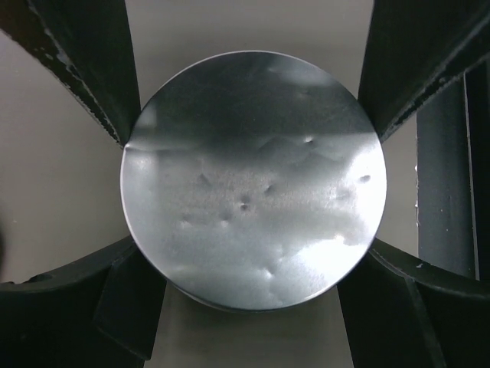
From fingertips to the silver disc, what's the distance, in centimeters?
About 6.4 cm from the silver disc.

